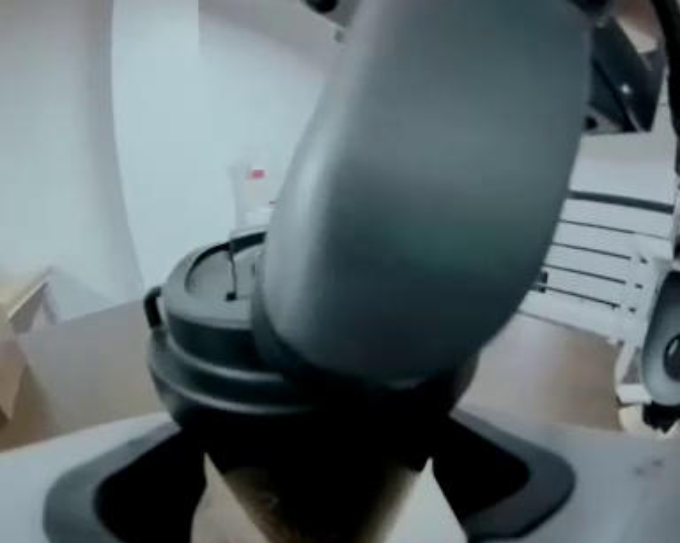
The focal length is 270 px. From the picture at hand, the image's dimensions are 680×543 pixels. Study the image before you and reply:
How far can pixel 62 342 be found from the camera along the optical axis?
33.7 centimetres

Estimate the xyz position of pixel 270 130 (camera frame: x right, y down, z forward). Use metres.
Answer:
(-0.514, -1.094, 1.858)

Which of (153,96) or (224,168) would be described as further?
(224,168)

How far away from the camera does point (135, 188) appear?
3.881 feet

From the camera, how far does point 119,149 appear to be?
1.073 metres

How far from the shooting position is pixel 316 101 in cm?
205.1

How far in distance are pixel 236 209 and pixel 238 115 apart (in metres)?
0.691

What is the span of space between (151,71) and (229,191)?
927 millimetres

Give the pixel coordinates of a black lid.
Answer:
(200, 322)

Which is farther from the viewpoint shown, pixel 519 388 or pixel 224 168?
pixel 224 168

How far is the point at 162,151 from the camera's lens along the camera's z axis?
1233 mm

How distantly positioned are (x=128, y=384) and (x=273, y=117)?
6.861ft

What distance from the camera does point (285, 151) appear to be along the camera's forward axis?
1984mm

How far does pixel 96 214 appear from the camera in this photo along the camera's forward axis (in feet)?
3.956

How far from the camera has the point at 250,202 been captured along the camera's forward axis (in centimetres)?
171.3

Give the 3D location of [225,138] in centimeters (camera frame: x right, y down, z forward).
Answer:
(-78.2, -94.6, 165.3)

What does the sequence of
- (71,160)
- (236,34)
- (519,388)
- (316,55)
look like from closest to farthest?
(519,388)
(71,160)
(236,34)
(316,55)

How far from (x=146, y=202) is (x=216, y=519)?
5.228ft

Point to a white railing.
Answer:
(617, 266)
